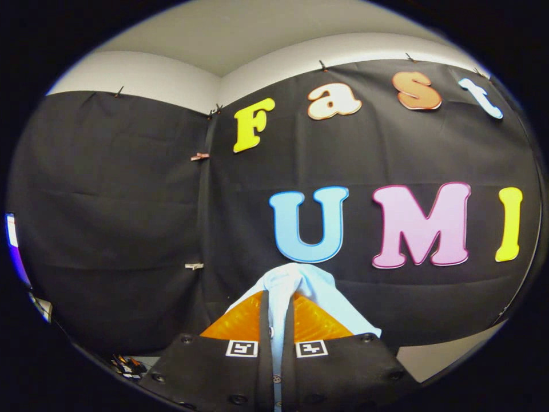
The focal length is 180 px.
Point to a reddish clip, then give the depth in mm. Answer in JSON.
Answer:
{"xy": [199, 156], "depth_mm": 1008}

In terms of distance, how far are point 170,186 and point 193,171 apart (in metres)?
0.181

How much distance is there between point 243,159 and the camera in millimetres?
876

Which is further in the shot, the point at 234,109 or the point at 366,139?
the point at 234,109

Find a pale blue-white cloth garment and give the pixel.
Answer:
(304, 286)

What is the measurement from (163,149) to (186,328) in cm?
119.4

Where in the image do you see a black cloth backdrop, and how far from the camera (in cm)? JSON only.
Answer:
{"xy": [138, 217], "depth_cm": 70.9}

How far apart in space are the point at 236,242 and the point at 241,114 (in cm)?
79.8

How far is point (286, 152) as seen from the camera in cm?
73.4

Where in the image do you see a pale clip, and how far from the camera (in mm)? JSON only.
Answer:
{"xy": [193, 266], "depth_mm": 895}

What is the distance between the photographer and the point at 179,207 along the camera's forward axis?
897mm

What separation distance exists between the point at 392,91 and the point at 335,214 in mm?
620

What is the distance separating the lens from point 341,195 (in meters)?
0.593

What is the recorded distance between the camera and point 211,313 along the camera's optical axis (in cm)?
87.3

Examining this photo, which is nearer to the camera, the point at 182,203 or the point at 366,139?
the point at 366,139

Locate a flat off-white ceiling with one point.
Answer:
(265, 34)

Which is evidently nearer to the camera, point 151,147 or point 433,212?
point 433,212

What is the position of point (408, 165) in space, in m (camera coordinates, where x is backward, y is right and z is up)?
(-0.456, 0.424, 0.152)

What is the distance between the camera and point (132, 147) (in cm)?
69.3

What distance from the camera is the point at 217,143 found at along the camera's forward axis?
3.329 ft

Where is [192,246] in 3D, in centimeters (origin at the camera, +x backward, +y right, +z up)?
(-92.1, -45.4, -25.6)

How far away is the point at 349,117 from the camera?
1.891 feet
